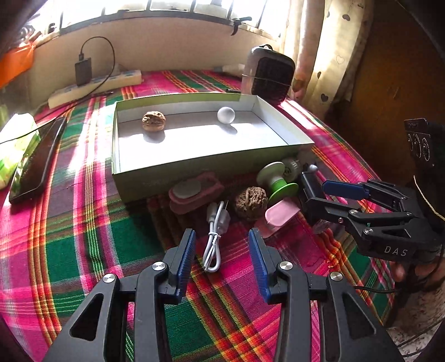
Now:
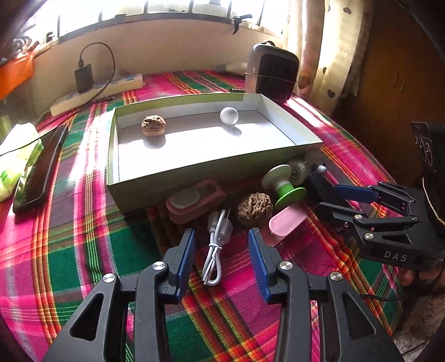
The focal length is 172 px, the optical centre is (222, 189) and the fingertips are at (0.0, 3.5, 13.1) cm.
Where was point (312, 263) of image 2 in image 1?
[304, 254]
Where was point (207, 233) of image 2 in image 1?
[207, 224]
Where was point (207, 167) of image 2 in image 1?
[207, 161]
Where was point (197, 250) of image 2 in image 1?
[197, 240]
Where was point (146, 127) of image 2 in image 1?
[147, 122]
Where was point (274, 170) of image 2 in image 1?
[269, 167]
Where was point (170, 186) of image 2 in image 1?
[172, 177]
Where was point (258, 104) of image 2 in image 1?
[254, 105]
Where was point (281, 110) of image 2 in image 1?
[276, 111]
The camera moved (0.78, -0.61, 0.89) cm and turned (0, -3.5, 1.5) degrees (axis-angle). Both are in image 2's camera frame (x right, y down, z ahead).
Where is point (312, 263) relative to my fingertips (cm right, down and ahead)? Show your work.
Same point in image 1: (304, 254)
Lens distortion: too large to triangulate
Depth by eye ≈ 12.4 cm
Right of the camera ≈ 7.8 cm
Down from the camera ≈ 6.4 cm
From the fingertips = (right, down, depth) - fingertips = (7.8, 6.4, 12.4) - (0.0, 3.5, 13.1) = (7.8, 2.9, -0.7) cm
Is that point where the fingertips would close? no
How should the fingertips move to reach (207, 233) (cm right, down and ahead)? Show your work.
Same point in image 1: (207, 224)
Lens distortion: small
Corrected for the turn = (207, 224) rotated by (0, 3.5, -1.5) degrees = (218, 224)
Disparity in x = 218 - 207 = 11 px
Pixels from centre = 218 - 222 = -4 px
Depth = (focal length · move right - pixels from centre · move ahead) / disparity = (172 · 0.78 - (-4) · 0.89) / 11 = (134.16 - (-3.56)) / 11 = 137.72 / 11 = 12.5 cm
Right of the camera = (x - centre x) · depth / focal length = (207 - 222) · 12.5 / 172 = -1.1 cm
Down from the camera = (y - centre y) · depth / focal length = (233 - 189) · 12.5 / 172 = 3.2 cm
From the fingertips = (right, down, depth) - fingertips = (-1.1, 3.2, 12.5) - (0.0, 3.5, 13.1) = (-1.1, -0.3, -0.6) cm
Is that point where the fingertips would close? yes
